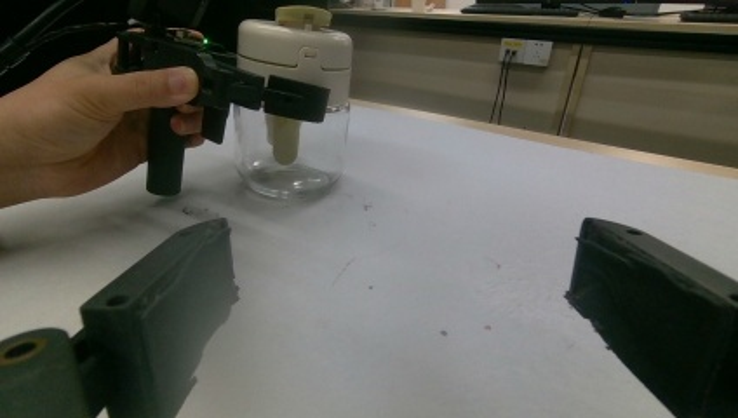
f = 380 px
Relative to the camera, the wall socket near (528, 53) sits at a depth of 132.3 centimeters.
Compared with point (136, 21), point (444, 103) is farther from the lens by 132.2 centimeters.
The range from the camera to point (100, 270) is 21.6 centimeters.
